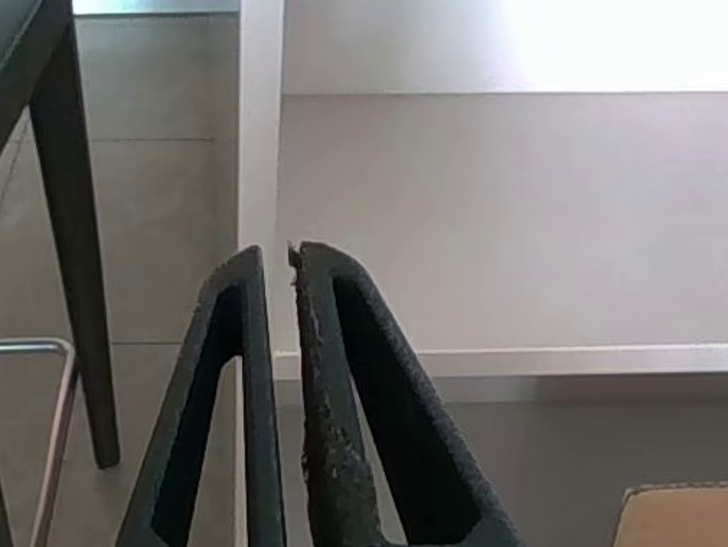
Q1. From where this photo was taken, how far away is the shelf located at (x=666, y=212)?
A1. about 23.6 in

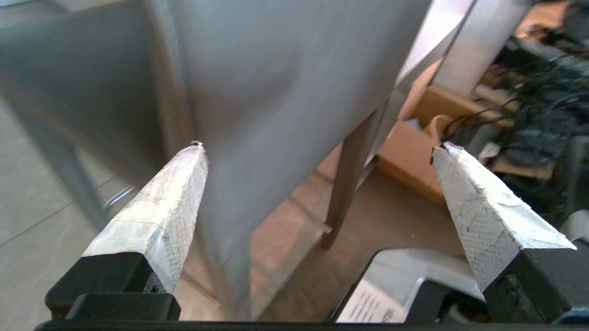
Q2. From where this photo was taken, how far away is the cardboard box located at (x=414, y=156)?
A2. about 34.9 in

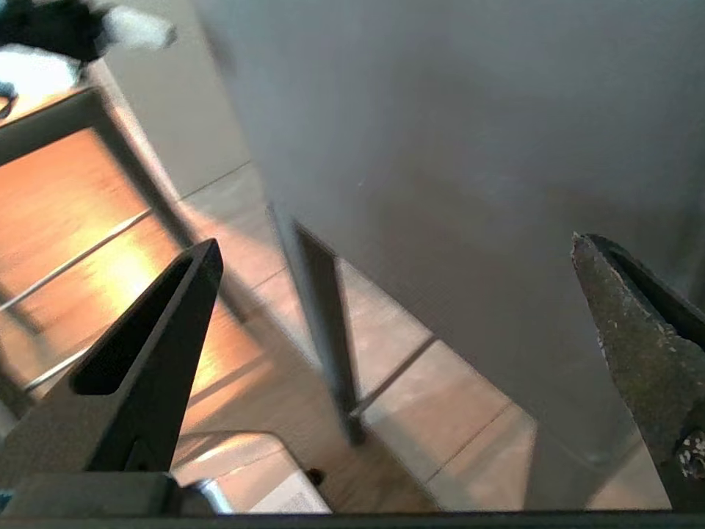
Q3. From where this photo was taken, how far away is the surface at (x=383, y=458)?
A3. about 30.3 in

